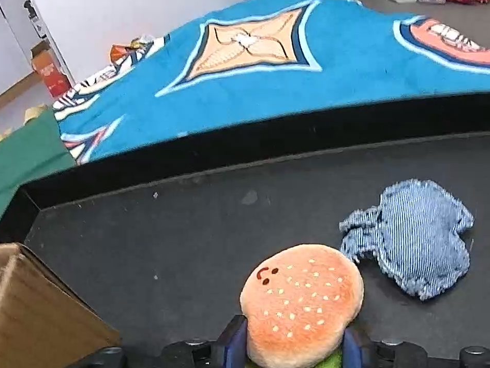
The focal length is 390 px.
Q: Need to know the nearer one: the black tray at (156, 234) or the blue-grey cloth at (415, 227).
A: The blue-grey cloth
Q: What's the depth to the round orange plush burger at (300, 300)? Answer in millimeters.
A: 129 mm
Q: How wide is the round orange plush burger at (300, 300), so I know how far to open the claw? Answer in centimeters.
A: 4.0 cm
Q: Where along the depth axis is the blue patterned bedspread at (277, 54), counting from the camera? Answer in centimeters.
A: 37.8 cm
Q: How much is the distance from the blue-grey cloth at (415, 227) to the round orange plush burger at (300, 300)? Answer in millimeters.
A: 81 mm
